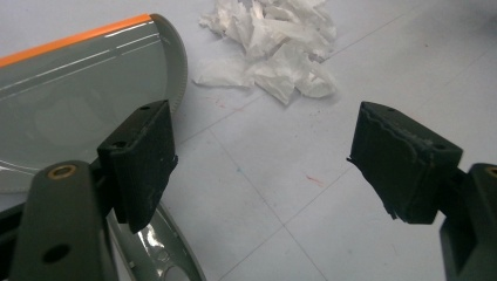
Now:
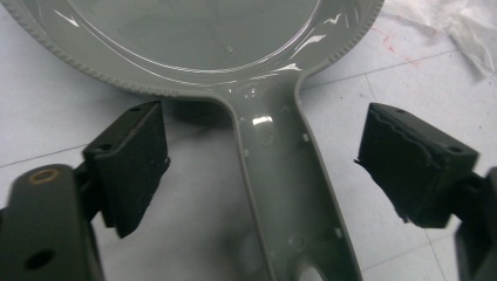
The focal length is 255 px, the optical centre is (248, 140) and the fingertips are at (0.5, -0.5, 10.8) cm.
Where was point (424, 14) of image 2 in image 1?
[236, 79]
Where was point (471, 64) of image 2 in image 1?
[278, 99]
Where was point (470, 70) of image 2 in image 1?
[279, 103]
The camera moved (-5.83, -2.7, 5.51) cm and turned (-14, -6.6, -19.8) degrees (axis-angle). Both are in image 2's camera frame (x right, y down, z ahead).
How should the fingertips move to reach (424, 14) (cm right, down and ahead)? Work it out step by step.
Same point in image 1: (236, 79)
Lens distortion: small
With the camera's turn undone = (236, 79) rotated by (14, 6.6, 19.8) degrees = (300, 13)
Parallax in x = 300 − 424 = -124 px
Pixels from centre = 300 − 248 = 52 px
Depth = (focal length × move right − pixels from centre × move ahead) ÷ parallax = (255 × (-5.83) − 52 × 5.51) ÷ (-124) = (-1486.65 − 286.52) ÷ (-124) = -1773.17 ÷ (-124) = 14.3 cm
Right of the camera ≈ 10.0 cm
Down from the camera ≈ -7.2 cm
Offset = (right, down, depth) − fingertips = (10.0, -7.2, 14.3) − (0.5, -0.5, 10.8) = (9.5, -6.7, 3.5) cm
Between the fingers? no
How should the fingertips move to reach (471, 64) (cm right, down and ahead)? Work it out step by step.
Same point in image 1: (278, 99)
Lens distortion: small
With the camera's turn undone = (278, 99) rotated by (14, 6.6, 19.8) degrees = (336, 50)
Parallax in x = 336 − 471 = -135 px
Pixels from centre = 336 − 248 = 88 px
Depth = (focal length × move right − pixels from centre × move ahead) ÷ parallax = (255 × (-5.83) − 88 × 5.51) ÷ (-135) = (-1486.65 − 484.88) ÷ (-135) = -1971.53 ÷ (-135) = 14.6 cm
Right of the camera = (x − centre x) × depth ÷ focal length = (471 − 248) × 14.6 ÷ 255 = 12.8 cm
Down from the camera = (y − centre y) × depth ÷ focal length = (64 − 140) × 14.6 ÷ 255 = -4.4 cm
Offset = (right, down, depth) − fingertips = (12.8, -4.4, 14.6) − (0.5, -0.5, 10.8) = (12.3, -3.9, 3.8) cm
Between the fingers? no
